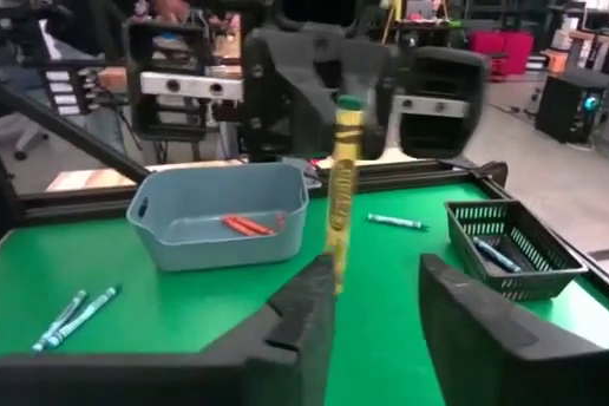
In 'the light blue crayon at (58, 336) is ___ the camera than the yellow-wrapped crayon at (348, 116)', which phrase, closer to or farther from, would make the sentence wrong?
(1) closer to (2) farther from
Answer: (1)
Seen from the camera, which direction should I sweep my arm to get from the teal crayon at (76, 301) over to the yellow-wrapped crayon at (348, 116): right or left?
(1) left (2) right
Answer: (2)
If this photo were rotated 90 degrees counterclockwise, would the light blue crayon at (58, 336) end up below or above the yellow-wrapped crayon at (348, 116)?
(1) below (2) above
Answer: (1)
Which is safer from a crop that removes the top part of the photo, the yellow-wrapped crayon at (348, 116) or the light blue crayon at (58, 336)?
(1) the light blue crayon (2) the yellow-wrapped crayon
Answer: (1)
